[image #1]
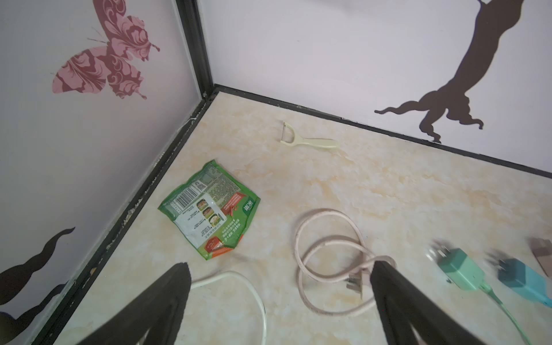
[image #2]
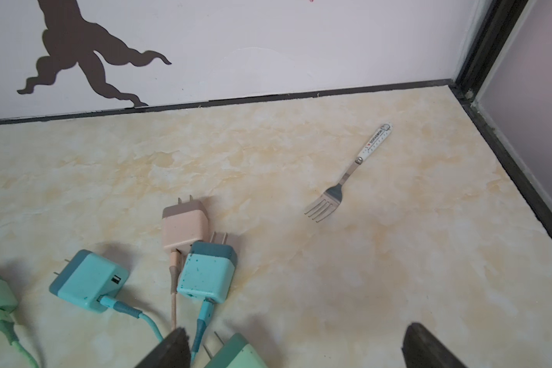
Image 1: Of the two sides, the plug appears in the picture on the right.
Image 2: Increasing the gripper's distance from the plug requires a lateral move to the right.
